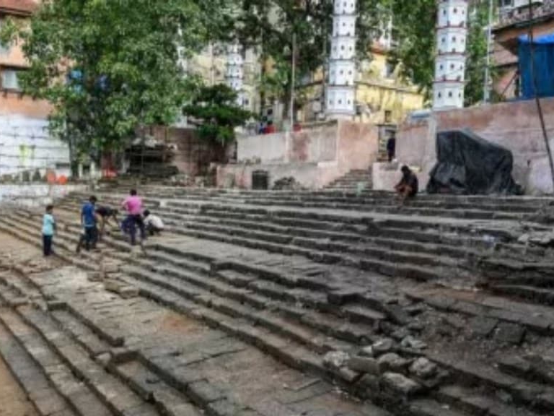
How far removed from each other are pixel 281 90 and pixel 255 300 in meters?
22.1

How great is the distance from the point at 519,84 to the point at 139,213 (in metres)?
11.2

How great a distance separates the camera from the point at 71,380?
676 centimetres

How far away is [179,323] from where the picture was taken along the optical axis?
7.99m

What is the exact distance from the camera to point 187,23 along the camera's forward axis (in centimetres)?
2337

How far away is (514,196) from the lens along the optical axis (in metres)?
12.0

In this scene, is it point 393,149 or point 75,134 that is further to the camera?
point 75,134

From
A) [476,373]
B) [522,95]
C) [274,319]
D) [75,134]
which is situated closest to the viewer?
[476,373]

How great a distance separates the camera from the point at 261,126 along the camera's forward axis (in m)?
30.6

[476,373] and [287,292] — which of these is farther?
[287,292]

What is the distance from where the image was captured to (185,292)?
901 cm

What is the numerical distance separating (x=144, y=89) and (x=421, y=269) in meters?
17.5

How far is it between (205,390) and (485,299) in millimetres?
3203

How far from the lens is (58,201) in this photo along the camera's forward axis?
24.1 meters

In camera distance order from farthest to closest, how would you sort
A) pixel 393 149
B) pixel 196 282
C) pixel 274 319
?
1. pixel 393 149
2. pixel 196 282
3. pixel 274 319

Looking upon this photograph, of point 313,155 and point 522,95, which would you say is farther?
point 313,155

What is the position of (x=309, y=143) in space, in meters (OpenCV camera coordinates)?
(1.19, -2.38, 21.28)

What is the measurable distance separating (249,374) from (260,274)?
2883mm

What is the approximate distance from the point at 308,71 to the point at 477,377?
26232 millimetres

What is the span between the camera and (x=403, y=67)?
2821 centimetres

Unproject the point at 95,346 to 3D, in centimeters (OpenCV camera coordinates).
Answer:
(-231, 176, 735)

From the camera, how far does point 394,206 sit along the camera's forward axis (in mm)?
12241

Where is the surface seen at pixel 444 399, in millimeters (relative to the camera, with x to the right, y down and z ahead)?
(1362, 1555, 4675)
